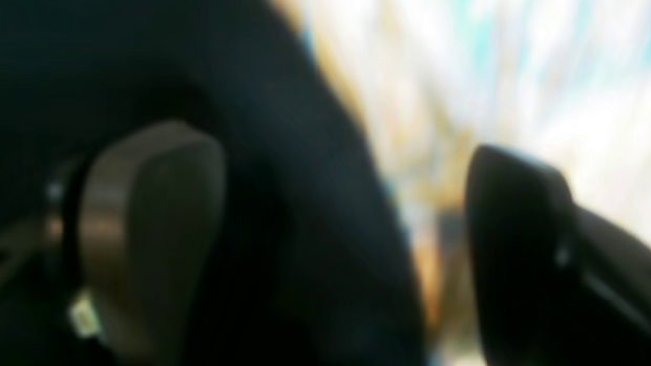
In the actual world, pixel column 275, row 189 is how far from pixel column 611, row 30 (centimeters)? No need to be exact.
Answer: 9 cm
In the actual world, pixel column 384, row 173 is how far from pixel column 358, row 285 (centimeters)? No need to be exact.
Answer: 3 cm
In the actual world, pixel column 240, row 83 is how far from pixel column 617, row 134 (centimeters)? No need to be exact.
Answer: 10 cm
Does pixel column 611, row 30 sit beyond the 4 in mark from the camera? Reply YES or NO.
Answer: YES
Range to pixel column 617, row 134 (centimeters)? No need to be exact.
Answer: 15 cm
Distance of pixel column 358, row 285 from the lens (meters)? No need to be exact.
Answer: 0.15 m
